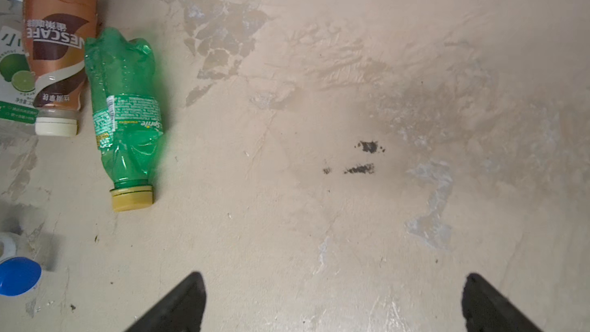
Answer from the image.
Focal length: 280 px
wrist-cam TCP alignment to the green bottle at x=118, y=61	left 19cm / up 4cm
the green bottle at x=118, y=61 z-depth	25cm
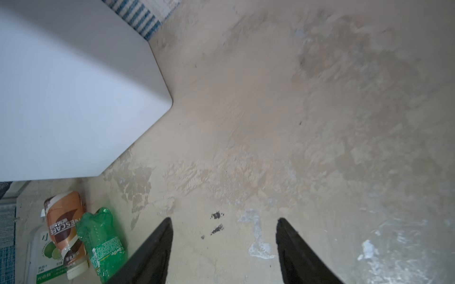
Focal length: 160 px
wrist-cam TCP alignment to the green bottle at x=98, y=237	left 22cm / down 18cm
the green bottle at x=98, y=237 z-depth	28cm
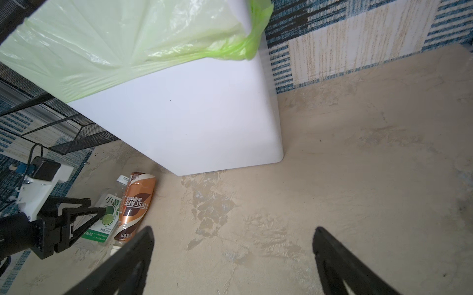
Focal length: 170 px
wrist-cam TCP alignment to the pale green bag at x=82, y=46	left 14cm / up 10cm
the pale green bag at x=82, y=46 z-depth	16cm
